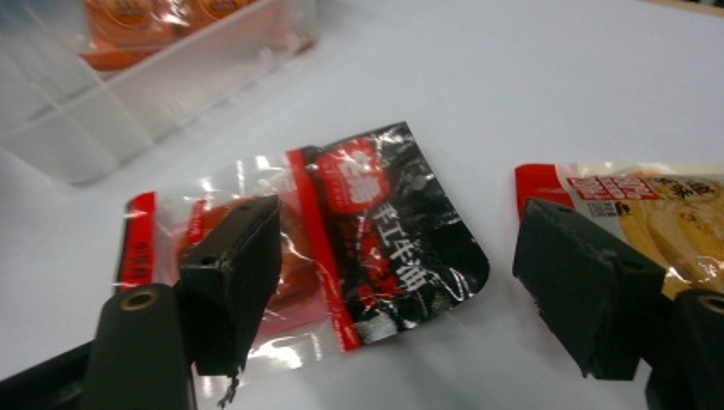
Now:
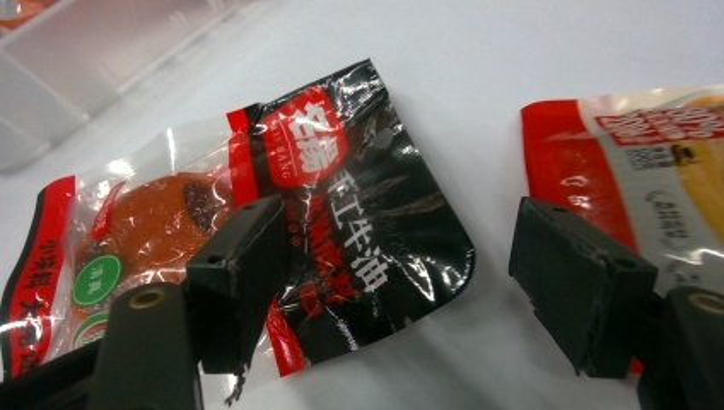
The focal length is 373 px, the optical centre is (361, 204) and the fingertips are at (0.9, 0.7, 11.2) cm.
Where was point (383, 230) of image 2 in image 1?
[421, 248]
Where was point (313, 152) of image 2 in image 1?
[359, 188]
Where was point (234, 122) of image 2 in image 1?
[292, 158]
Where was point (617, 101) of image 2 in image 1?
[581, 168]
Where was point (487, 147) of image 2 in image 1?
[490, 194]
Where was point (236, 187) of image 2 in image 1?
[301, 211]
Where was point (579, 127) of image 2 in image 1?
[556, 184]
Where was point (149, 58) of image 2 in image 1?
[208, 99]
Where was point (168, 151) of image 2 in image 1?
[237, 178]
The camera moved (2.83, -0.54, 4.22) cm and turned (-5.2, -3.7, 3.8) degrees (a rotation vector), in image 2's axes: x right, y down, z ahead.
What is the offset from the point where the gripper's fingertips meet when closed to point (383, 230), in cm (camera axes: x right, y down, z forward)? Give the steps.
Match in image 1: (421, 248)
Lens distortion: small
Without the rotation = (421, 248) rotated by (5.2, 3.7, -3.8) degrees = (447, 209)
Shift in x = 447 − 383 = 64 px
Pixels from centre = 447 − 361 = 86 px
Depth = (focal length × move right − pixels from centre × move ahead) ÷ shift = (373 × 2.83 − 86 × 4.22) ÷ 64 = (1055.59 − 362.92) ÷ 64 = 692.67 ÷ 64 = 10.8 cm
Right of the camera = (x − centre x) × depth ÷ focal length = (383 − 361) × 10.8 ÷ 373 = 0.6 cm
Down from the camera = (y − centre y) × depth ÷ focal length = (230 − 204) × 10.8 ÷ 373 = 0.8 cm
Offset = (right, down, depth) − fingertips = (0.6, 0.8, 10.8) − (0.9, 0.7, 11.2) = (-0.3, 0.1, -0.4) cm
Between the fingers? yes
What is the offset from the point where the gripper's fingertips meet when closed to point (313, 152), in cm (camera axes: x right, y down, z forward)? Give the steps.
Match in image 1: (359, 188)
Lens distortion: small
Without the rotation = (359, 188) rotated by (5.2, 3.7, -3.8) degrees = (381, 153)
Shift in x = 381 − 313 = 68 px
Pixels from centre = 381 − 361 = 20 px
Depth = (focal length × move right − pixels from centre × move ahead) ÷ shift = (373 × 2.83 − 20 × 4.22) ÷ 68 = (1055.59 − 84.4) ÷ 68 = 971.19 ÷ 68 = 14.3 cm
Right of the camera = (x − centre x) × depth ÷ focal length = (313 − 361) × 14.3 ÷ 373 = -1.8 cm
Down from the camera = (y − centre y) × depth ÷ focal length = (152 − 204) × 14.3 ÷ 373 = -2.0 cm
Offset = (right, down, depth) − fingertips = (-1.8, -2.0, 14.3) − (0.9, 0.7, 11.2) = (-2.7, -2.7, 3.1) cm
Between the fingers? no
